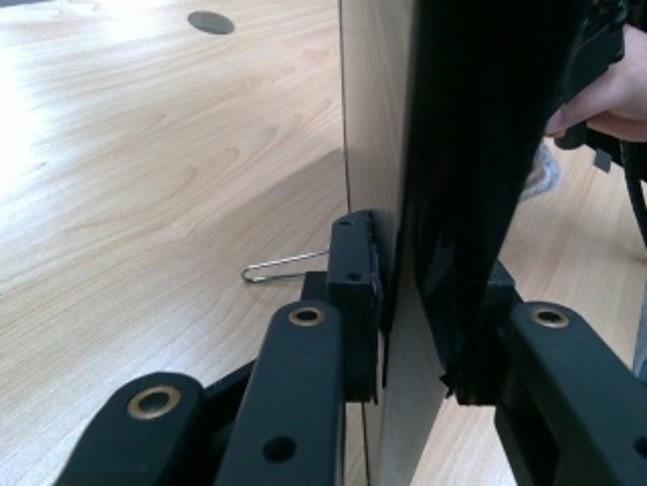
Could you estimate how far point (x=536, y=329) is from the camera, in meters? About 0.070 m
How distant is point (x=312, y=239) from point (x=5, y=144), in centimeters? About 21.4 cm
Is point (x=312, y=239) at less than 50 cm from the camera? Yes
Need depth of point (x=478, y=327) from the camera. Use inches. About 3.0 in
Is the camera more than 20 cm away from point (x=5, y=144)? Yes
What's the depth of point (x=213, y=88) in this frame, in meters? About 0.408 m
